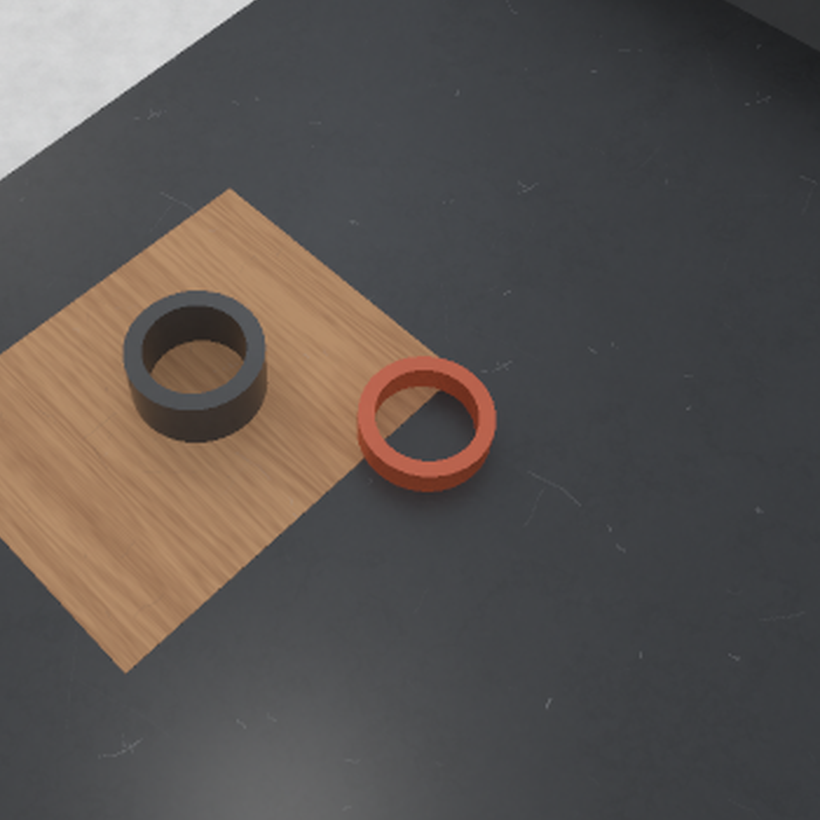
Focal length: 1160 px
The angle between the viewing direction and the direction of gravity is 30 deg.
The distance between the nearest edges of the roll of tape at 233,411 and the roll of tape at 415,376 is 3 inches.
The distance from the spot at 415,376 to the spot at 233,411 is 6 inches.
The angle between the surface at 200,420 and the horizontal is 89 deg.
